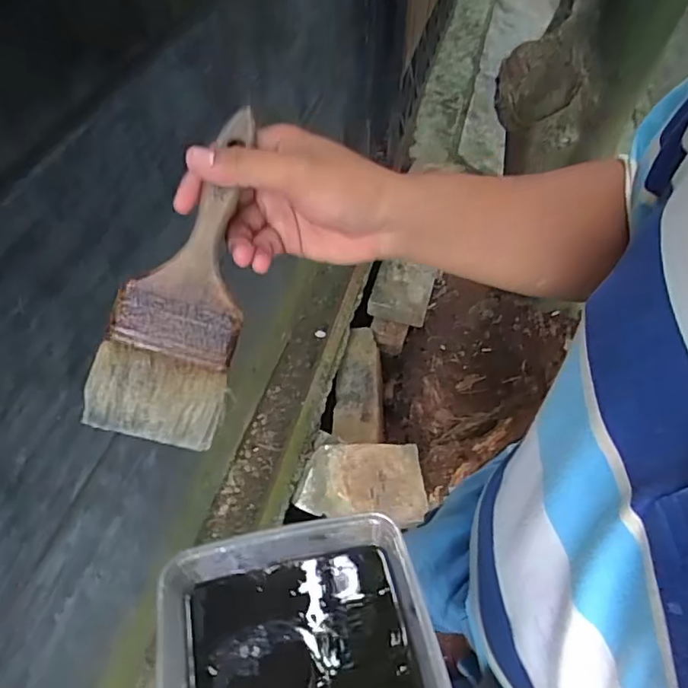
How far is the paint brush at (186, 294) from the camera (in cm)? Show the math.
Edge pixels: (245, 105), (169, 445)
Real size across the view ≈ 20.8 cm
Size in the image = √((245 − 169)² + (445 − 105)²) = 348 px
Focal length ≈ 560 px
Depth = focal length × real size / size in the image = 560 × 20.8 / 348 = 33.5 cm
